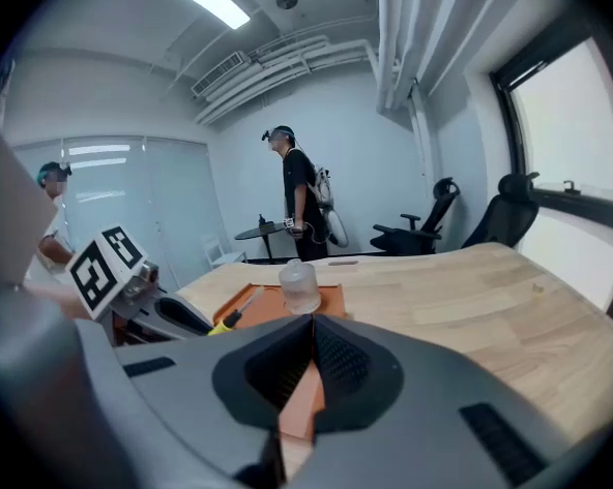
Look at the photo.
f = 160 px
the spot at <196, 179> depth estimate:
6.7 ft
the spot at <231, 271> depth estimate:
2.5 ft
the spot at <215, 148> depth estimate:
7.5 ft
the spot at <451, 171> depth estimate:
3.4 ft
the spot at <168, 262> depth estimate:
5.6 ft
